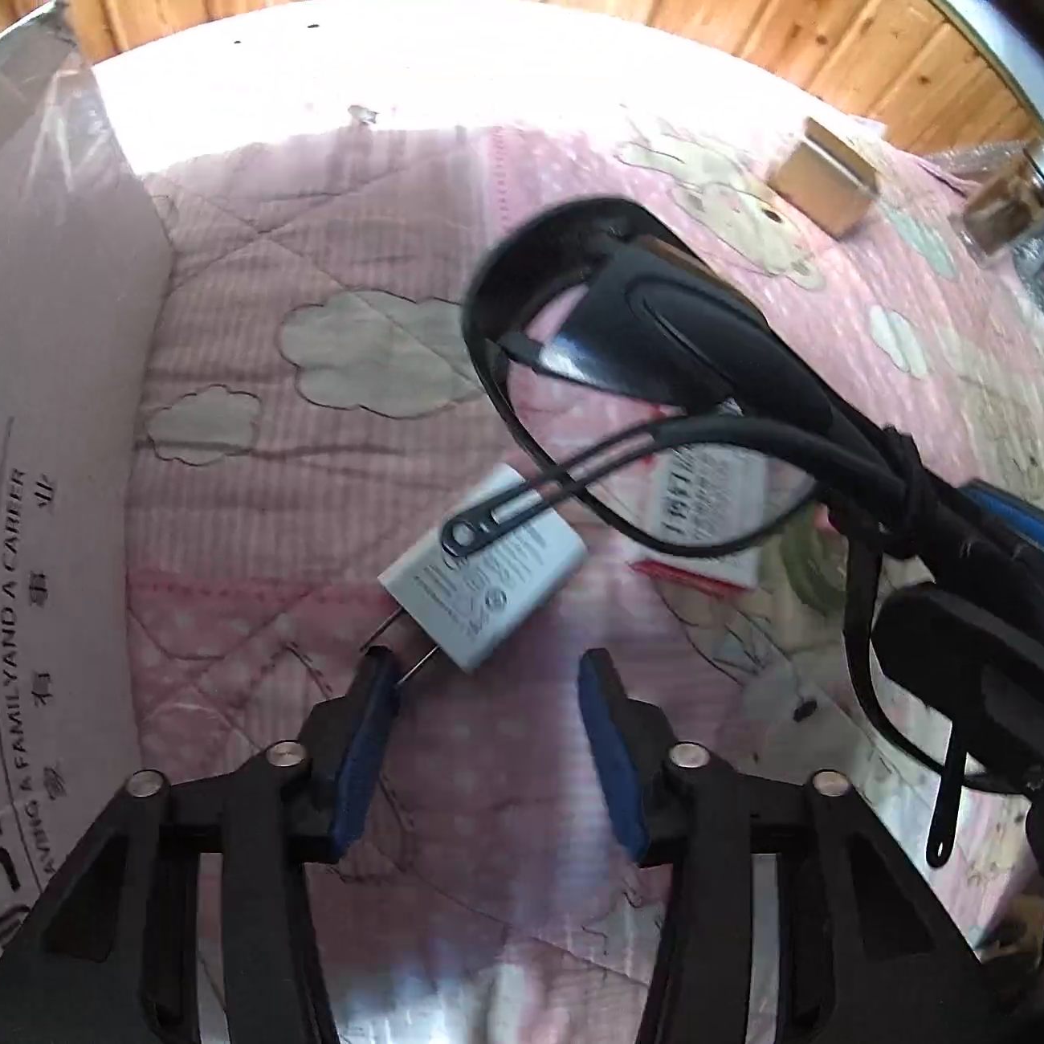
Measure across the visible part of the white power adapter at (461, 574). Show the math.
Real span ≈ 3.0 cm
Endpoints: (424, 536), (513, 629)
Apparent span = √((513 - 424)² + (629 - 536)²) = 129 px
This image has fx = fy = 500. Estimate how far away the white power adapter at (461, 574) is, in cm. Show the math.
Distance from the camera = focal length × real span / apparent span = 500 × 3.0 / 129 = 11.6 cm
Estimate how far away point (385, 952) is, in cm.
10.5
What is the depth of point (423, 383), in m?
0.14
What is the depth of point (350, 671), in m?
0.12
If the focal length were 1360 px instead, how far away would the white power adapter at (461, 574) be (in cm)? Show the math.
Distance from the camera = focal length × real span / apparent span = 1360 × 3.0 / 129 = 31.6 cm
